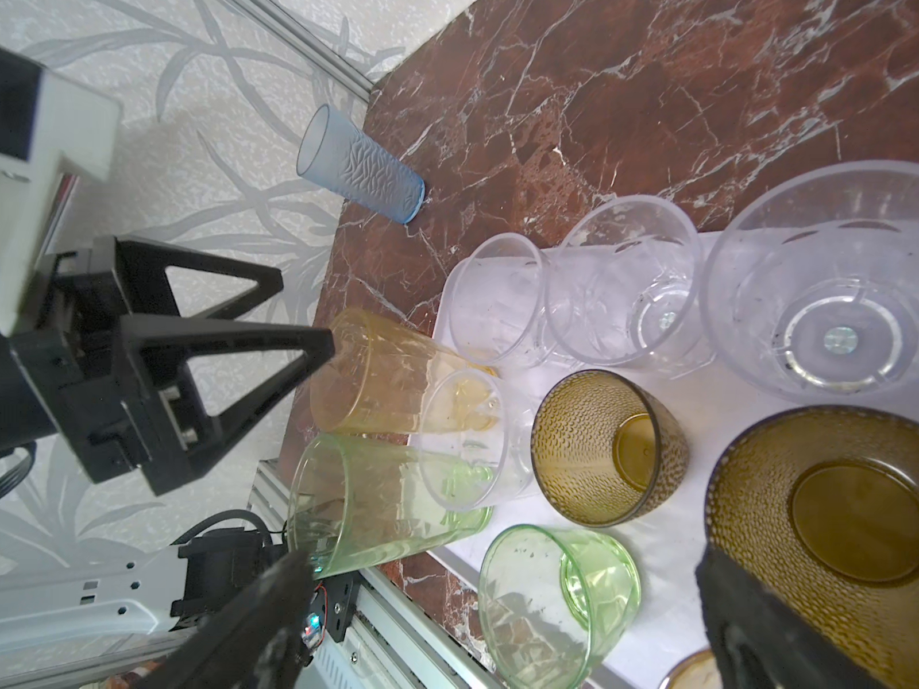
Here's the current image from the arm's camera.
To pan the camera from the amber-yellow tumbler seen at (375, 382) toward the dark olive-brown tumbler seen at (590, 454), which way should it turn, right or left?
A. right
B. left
A
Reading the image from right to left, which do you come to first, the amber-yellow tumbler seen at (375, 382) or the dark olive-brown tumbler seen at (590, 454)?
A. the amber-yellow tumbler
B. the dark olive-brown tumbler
B
